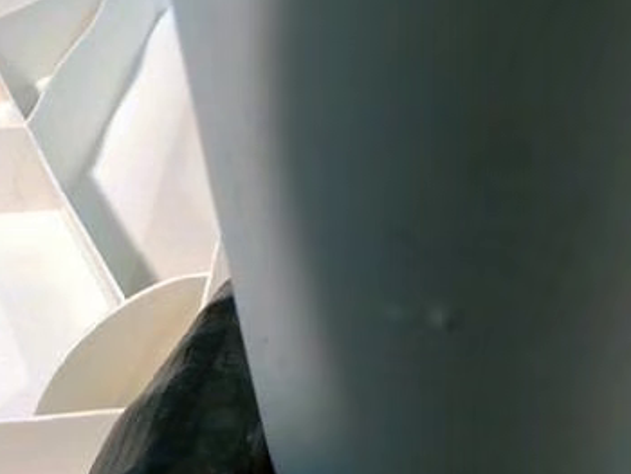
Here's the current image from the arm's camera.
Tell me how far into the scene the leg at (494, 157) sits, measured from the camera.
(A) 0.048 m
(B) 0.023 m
(A)

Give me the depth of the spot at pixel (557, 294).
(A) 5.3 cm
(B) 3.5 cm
(A)

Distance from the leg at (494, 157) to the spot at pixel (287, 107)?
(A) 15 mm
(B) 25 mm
(A)

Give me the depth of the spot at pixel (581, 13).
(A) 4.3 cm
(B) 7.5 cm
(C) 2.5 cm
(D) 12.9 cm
(A)

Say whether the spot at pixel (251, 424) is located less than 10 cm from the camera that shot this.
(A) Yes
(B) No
(A)

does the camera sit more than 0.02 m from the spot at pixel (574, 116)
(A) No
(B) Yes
(B)

